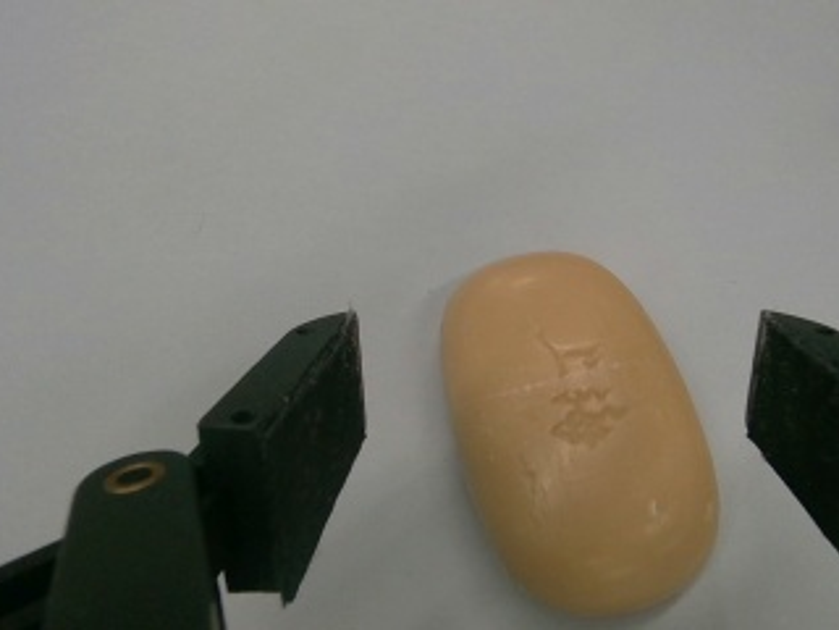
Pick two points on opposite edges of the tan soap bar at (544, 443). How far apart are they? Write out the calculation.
Real size ≈ 5.6 cm
Edges: (466, 470), (688, 396)
Apparent size = √((688 − 466)² + (470 − 396)²) = 234 px
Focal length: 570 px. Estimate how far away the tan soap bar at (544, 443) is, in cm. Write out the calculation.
Depth = focal length × real size ÷ apparent size = 570 × 5.6 ÷ 234 = 13.6 cm
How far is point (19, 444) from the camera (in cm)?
14.8
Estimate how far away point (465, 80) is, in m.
0.226
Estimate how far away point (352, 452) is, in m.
0.093
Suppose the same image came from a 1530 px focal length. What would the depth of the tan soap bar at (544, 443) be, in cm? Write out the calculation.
Depth = focal length × real size ÷ apparent size = 1530 × 5.6 ÷ 234 = 36.6 cm
